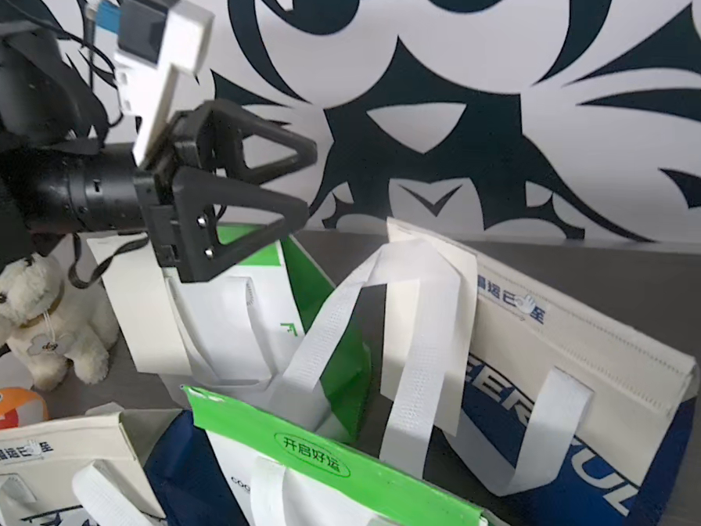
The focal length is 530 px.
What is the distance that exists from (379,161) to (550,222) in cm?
21.9

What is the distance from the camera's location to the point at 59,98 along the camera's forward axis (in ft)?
1.06

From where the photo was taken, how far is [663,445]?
0.925ft

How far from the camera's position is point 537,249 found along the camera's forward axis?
637 mm

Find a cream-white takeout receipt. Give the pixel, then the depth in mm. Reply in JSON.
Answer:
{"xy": [423, 319], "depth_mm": 328}

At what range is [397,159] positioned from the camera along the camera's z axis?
66.0 centimetres

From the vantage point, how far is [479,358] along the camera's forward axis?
13.62 inches

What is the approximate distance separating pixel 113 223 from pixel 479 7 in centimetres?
36.7

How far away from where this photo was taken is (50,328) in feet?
2.21

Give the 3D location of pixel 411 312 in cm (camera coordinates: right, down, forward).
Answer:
(4.0, 3.2, 35.4)

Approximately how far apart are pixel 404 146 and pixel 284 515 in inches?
17.48

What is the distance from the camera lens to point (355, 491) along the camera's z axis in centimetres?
27.6

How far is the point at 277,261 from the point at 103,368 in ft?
1.48

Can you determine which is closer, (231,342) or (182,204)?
(182,204)

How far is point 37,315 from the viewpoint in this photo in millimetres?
654

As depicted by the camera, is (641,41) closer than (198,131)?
No

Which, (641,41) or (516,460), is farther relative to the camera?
(641,41)

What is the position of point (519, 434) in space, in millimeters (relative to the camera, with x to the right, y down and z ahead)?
(109, 104, 339)
